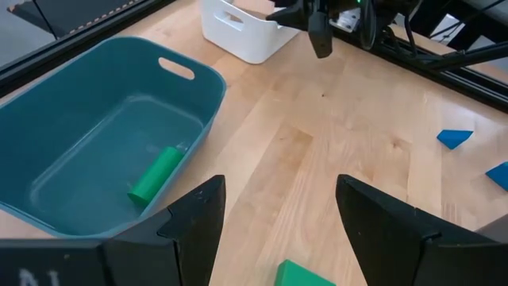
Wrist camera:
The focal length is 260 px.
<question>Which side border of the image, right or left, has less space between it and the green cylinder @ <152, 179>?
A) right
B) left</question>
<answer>B)</answer>
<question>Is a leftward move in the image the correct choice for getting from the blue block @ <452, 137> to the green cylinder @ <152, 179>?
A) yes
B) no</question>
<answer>A)</answer>
